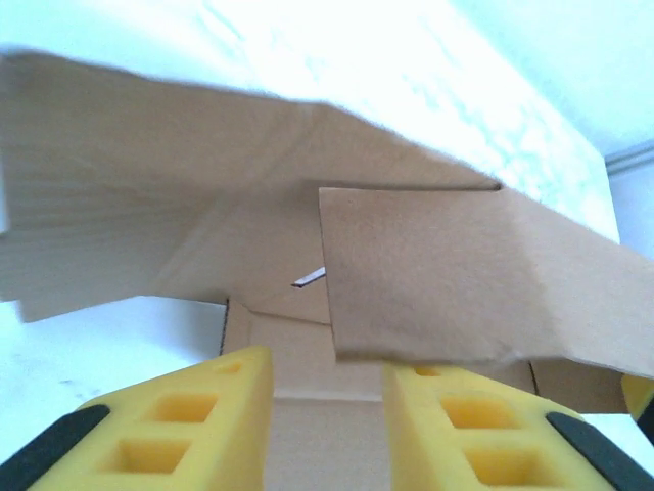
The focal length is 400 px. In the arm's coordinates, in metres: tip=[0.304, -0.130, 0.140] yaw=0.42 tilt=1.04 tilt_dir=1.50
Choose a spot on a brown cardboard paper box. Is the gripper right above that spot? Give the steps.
Brown cardboard paper box: pixel (457, 244)
Going straight down, the gripper lands at: (329, 368)
Error right in the image: about 0.020 m
Error up in the image: about 0.030 m
Image right, in the arm's axes = (cos(yaw), sin(yaw)) = (cos(0.42), sin(0.42)) = (0.913, 0.408)
Image up, in the arm's axes = (-sin(yaw), cos(yaw)) = (-0.408, 0.913)
Move = error right * image right + error up * image up = 0.020 * (0.913, 0.408) + 0.030 * (-0.408, 0.913) = (0.006, 0.036) m
New position = tip + move = (0.304, -0.130) + (0.006, 0.036) = (0.310, -0.094) m
Length of the move = sqrt(0.006^2 + 0.036^2) = 0.036 m
Lined up (within 0.02 m)? 0.036 >= 0.02, so no
